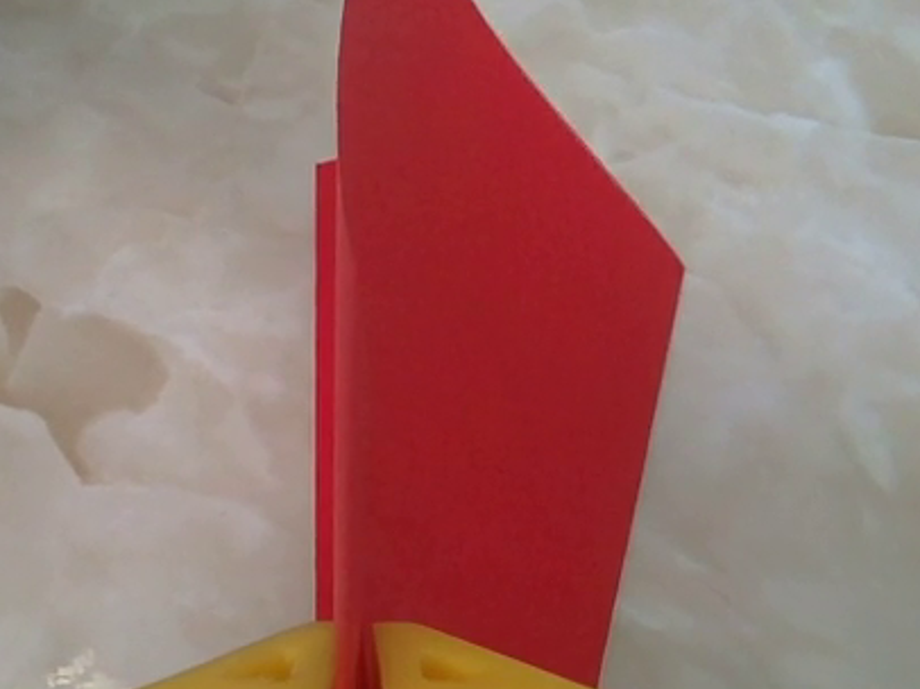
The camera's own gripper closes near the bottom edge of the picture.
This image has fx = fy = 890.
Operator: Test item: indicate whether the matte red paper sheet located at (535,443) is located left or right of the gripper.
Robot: Right.
